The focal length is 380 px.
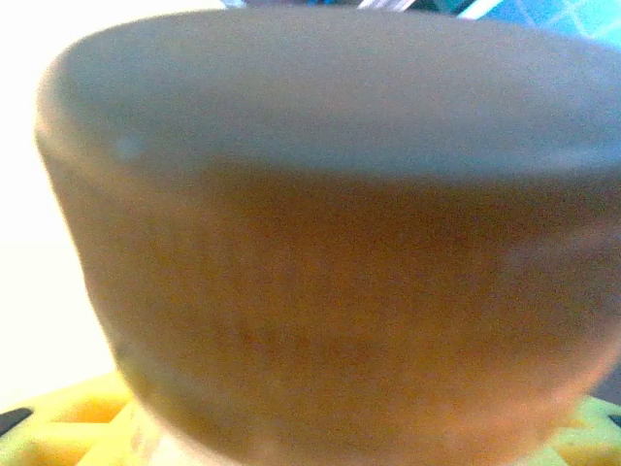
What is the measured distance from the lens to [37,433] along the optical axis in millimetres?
57

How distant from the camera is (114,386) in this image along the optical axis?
7.3 cm

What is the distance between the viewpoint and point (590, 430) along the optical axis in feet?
0.19

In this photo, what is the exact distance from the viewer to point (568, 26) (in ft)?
1.31

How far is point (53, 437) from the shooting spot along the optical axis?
58mm

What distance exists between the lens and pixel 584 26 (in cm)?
39.1

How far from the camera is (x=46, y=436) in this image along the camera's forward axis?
5.8cm
